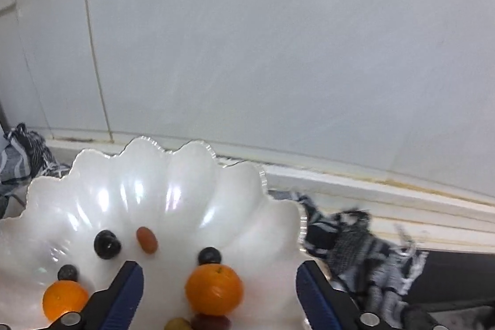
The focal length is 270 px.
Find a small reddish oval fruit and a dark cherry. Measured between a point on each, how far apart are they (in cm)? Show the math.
Small reddish oval fruit: pixel (146, 240), depth ≈ 25.5 cm
Dark cherry: pixel (106, 244), depth ≈ 23.8 cm
Difference in the image plane ≈ 3.6 cm
Depth difference = 25.5 - 23.8 = 1.7 cm
Total distance = √(difference in the image plane² + depth difference²) = √(3.6² + 1.7²) = 4.0 cm
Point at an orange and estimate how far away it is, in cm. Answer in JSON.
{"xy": [214, 289], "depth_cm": 19.7}
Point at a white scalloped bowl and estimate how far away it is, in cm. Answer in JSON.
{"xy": [150, 169], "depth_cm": 28.3}
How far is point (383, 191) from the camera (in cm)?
28.2
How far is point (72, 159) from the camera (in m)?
0.331
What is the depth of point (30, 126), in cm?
32.6
